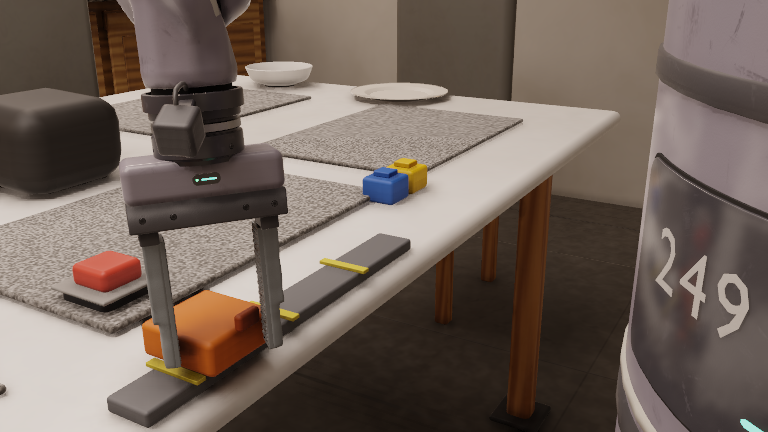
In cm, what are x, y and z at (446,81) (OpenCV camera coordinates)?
(20.8, -44.8, 242.3)

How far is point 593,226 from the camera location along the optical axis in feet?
10.037

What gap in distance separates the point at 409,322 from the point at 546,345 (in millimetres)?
420

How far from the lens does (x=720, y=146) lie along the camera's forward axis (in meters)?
0.242

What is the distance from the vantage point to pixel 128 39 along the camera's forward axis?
125.08 inches

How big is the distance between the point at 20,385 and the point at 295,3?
3564mm

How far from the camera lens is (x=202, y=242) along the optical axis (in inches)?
33.29

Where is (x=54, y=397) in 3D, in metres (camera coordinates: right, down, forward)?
(-0.255, 0.141, 0.564)

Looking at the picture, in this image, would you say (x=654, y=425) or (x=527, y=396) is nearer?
(x=654, y=425)

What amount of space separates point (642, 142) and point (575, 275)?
92.9cm

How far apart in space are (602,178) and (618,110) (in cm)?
32.0

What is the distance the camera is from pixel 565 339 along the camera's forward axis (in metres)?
2.150

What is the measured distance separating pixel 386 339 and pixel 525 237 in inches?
27.48

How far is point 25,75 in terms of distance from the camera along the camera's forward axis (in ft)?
6.260

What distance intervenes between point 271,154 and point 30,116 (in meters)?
0.631

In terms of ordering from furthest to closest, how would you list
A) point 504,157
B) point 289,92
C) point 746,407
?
point 289,92
point 504,157
point 746,407

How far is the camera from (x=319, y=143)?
1.310 metres

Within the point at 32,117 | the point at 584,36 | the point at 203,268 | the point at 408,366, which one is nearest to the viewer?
the point at 203,268

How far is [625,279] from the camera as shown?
100.46 inches

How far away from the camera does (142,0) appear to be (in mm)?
471

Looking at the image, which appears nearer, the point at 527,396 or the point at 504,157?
the point at 504,157

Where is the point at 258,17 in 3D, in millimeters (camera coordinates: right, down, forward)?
(-672, -1063, 3895)

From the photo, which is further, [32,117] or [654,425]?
[32,117]
